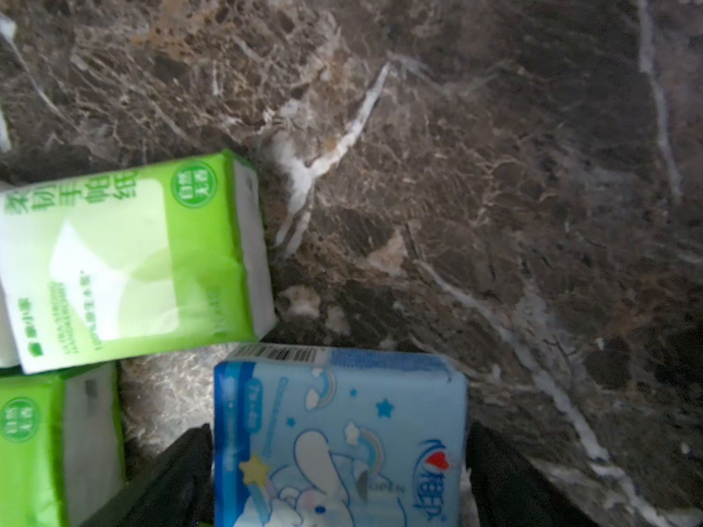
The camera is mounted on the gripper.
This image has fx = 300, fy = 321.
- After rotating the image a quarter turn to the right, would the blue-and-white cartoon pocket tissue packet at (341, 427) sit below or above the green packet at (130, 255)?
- below
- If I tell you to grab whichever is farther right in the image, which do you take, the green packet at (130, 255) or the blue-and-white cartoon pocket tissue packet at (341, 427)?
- the blue-and-white cartoon pocket tissue packet
